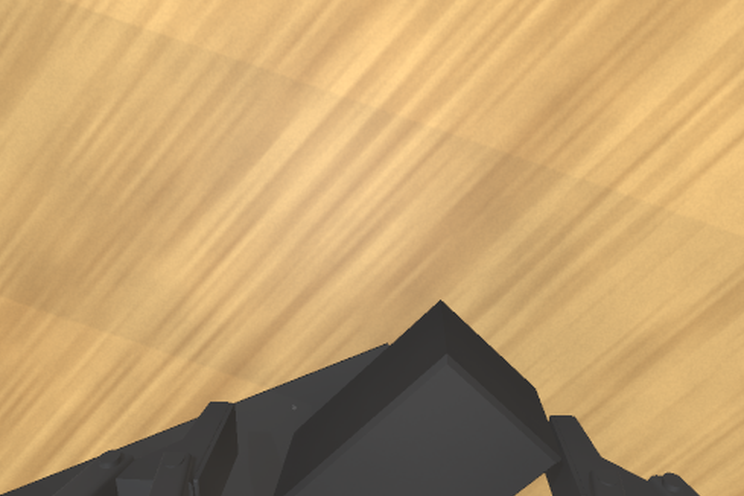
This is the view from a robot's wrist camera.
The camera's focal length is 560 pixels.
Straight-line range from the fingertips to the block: 0.027 metres.
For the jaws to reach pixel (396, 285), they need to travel 0.001 metres right, 0.039 metres up and 0.017 metres forward.
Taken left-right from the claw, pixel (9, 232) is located 0.111 metres left.
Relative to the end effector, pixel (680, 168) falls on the right.
